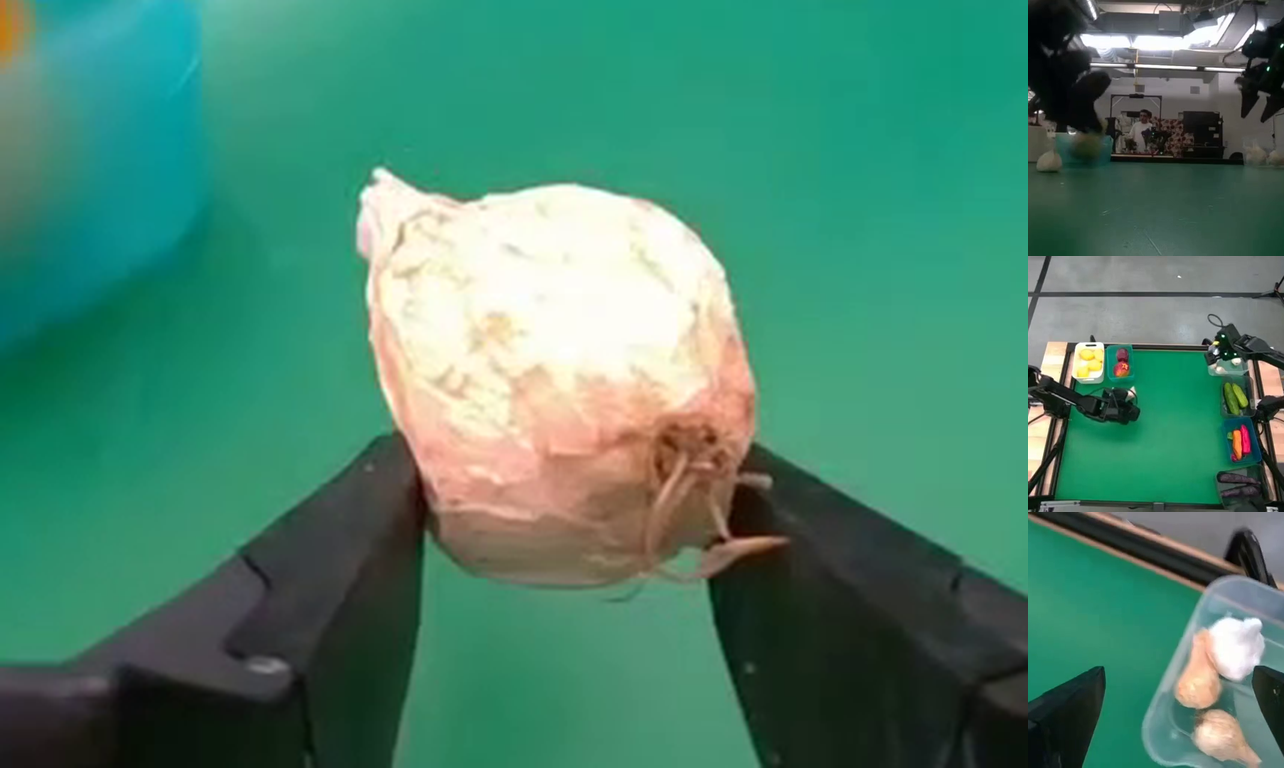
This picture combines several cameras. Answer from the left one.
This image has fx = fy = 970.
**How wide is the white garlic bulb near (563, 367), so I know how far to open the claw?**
0.034 meters

